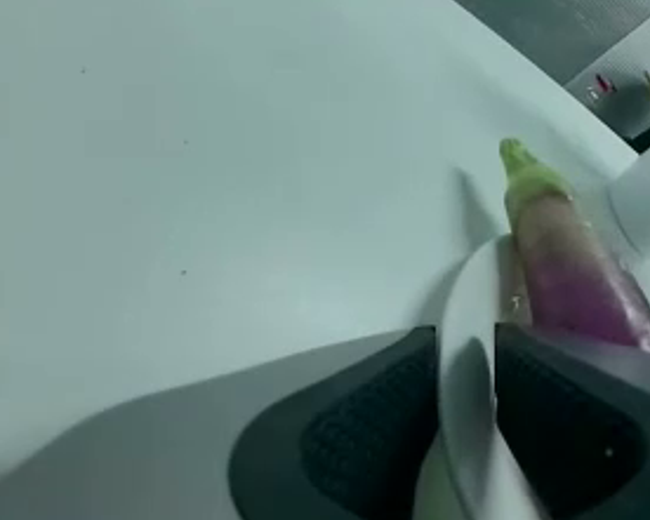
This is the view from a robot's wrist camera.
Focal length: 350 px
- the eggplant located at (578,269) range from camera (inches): 4.0
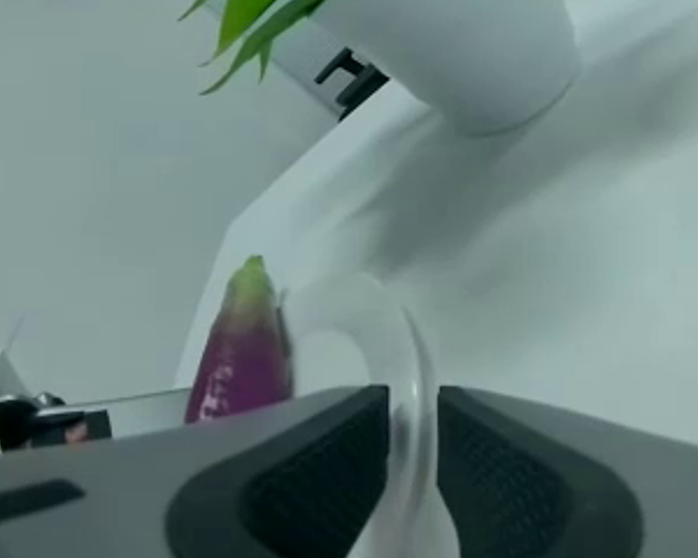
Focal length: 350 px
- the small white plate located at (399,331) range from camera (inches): 5.7
